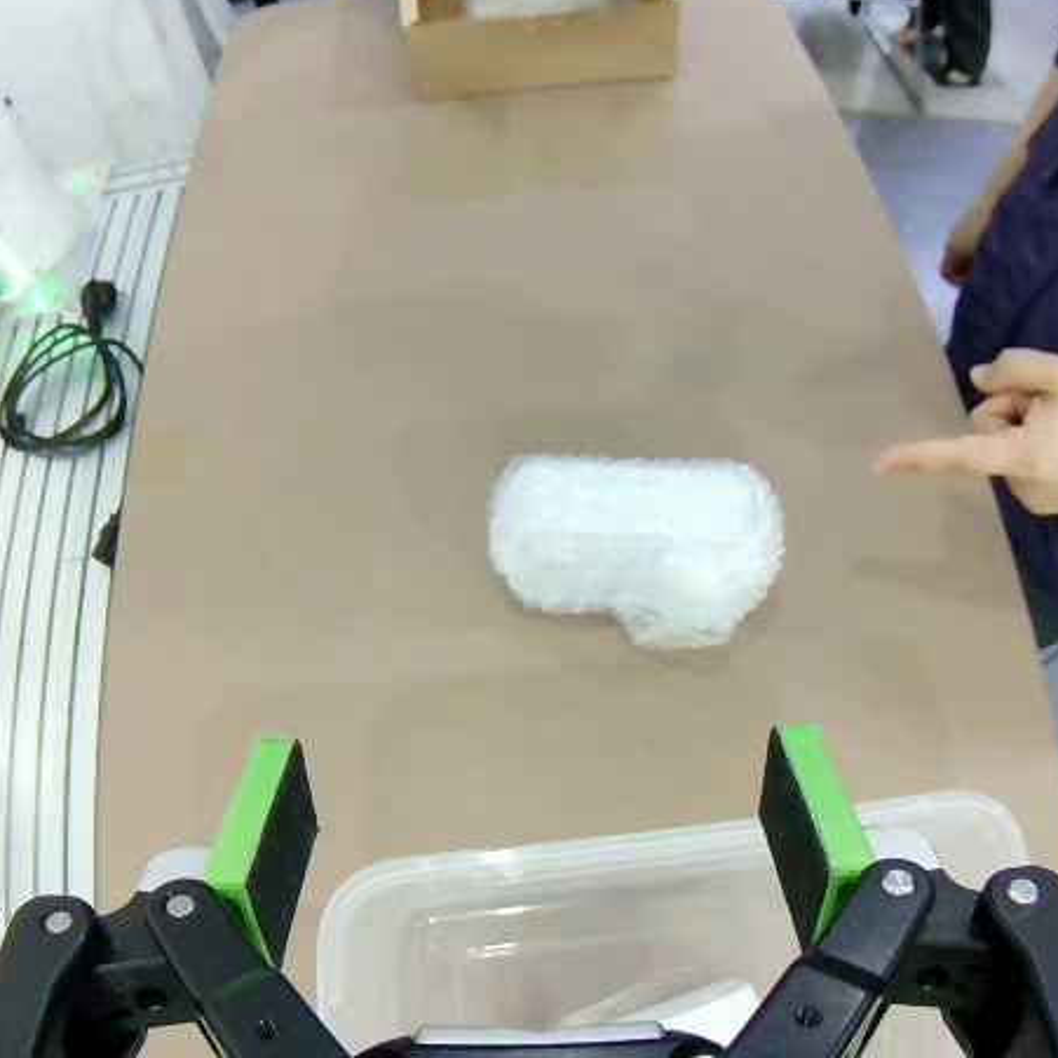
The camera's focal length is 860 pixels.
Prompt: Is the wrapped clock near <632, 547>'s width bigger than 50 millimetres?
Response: yep

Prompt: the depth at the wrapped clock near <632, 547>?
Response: 437 millimetres

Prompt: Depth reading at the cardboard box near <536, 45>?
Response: 671 millimetres

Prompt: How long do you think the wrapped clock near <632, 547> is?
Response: 156 millimetres

